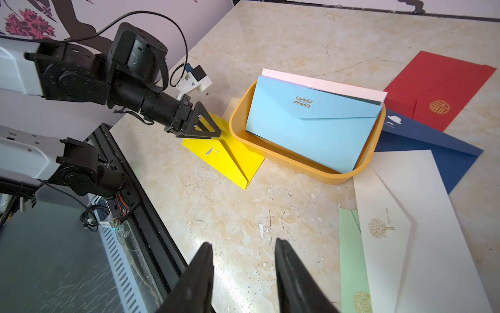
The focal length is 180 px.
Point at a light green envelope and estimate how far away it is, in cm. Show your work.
Pixel: (349, 257)
Endpoints: (340, 261), (364, 260)
Size in the image = sqrt((364 - 340)^2 + (261 - 260)^2) = 24 px
Real size: about 3.3 cm
Depth = focal length * real size / size in the image = 180 * 3.3 / 24 = 24.8 cm
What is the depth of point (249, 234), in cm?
31.2
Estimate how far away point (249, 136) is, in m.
0.398
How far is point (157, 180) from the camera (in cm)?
43.9
